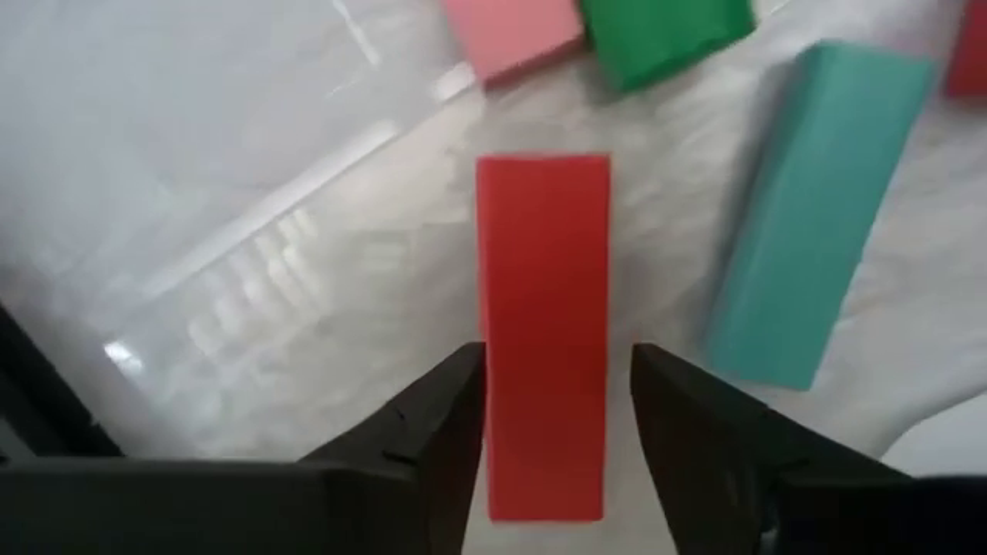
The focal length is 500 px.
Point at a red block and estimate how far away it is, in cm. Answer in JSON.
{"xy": [542, 333], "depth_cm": 11.1}
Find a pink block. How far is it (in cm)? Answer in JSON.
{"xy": [517, 36], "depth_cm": 10.2}
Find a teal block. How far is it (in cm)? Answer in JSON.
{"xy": [810, 208], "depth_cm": 11.0}
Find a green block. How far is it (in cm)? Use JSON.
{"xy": [665, 31], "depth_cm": 9.4}
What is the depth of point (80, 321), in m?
0.13
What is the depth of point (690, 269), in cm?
12.7
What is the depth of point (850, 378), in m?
0.13
